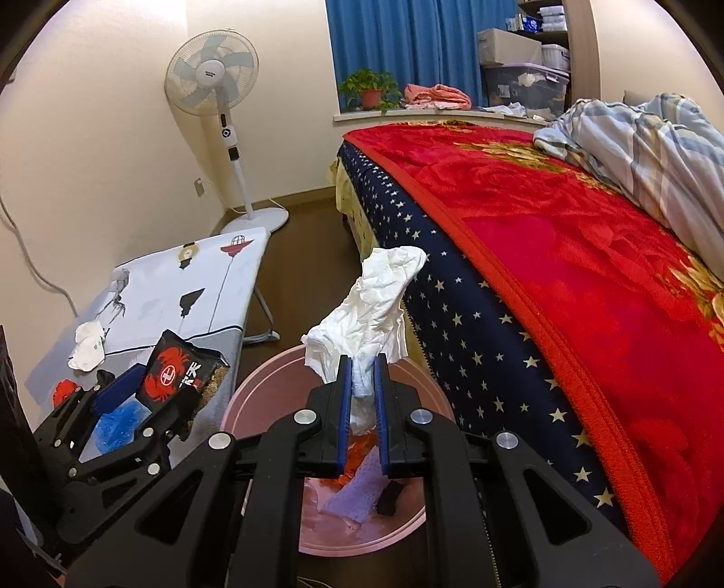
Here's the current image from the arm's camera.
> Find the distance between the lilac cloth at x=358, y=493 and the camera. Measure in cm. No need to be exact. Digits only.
35
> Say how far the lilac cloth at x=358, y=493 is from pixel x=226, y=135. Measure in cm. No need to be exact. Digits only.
144
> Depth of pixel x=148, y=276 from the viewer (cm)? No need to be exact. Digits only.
51
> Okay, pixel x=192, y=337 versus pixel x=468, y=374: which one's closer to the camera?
pixel x=468, y=374
